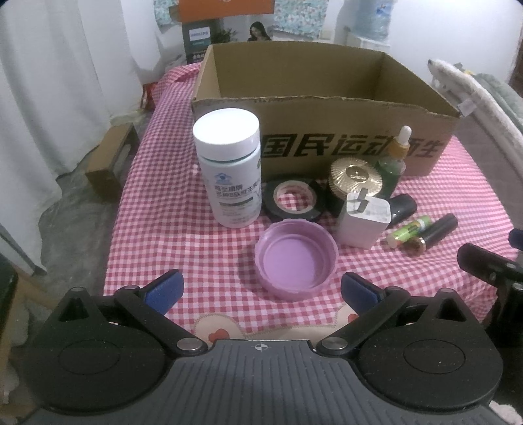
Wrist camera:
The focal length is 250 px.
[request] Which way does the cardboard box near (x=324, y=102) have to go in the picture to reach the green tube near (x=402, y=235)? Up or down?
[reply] down
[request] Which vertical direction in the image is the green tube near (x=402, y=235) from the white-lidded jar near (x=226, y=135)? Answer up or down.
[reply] down
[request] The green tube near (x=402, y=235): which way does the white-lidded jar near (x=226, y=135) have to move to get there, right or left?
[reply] right
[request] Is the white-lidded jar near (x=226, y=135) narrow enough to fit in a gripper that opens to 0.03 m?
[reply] no
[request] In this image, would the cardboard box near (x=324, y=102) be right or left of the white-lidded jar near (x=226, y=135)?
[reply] right
